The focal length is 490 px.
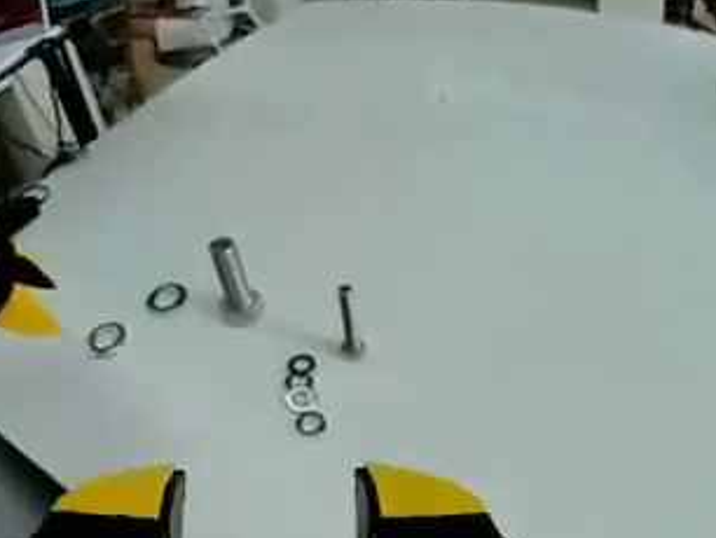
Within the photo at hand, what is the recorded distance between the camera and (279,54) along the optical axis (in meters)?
0.841

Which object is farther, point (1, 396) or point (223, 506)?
point (1, 396)

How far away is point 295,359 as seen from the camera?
335 mm

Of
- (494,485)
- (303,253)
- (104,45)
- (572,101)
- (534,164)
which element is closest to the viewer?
(494,485)

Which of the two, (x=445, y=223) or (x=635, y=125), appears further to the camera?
(x=635, y=125)

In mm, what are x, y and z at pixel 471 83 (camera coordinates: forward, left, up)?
(655, -169, 256)

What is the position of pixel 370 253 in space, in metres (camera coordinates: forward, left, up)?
(0.408, -0.011, 0.012)

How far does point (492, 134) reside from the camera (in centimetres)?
54.0

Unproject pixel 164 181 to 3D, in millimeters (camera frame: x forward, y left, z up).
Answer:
(538, 222, 103)

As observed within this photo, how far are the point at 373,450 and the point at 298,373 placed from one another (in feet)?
0.253

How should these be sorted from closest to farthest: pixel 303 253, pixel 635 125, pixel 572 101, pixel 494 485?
1. pixel 494 485
2. pixel 303 253
3. pixel 635 125
4. pixel 572 101

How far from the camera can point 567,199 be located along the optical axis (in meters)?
0.437

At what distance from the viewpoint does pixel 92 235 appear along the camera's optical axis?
0.473 m

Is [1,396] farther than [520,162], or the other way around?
[520,162]

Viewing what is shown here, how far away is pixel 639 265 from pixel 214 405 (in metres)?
0.348

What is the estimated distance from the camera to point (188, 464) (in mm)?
277

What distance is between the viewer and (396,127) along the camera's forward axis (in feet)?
1.864

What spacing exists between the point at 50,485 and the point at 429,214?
377 millimetres

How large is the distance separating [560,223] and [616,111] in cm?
27.9

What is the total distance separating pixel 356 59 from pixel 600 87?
0.392 m

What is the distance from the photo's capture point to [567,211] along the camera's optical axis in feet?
1.397

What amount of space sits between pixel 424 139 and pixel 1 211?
528 mm

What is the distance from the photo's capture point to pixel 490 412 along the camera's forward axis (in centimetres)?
29.1
